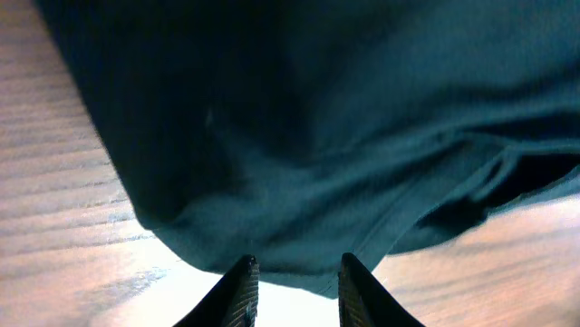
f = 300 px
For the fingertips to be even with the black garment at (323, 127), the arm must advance 1.4 inches.
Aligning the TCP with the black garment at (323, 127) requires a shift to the right.
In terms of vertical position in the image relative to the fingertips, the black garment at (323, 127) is further up.
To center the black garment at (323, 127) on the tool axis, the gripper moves 0.5 inches to the right and 1.4 inches up.
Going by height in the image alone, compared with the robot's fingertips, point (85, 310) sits lower.
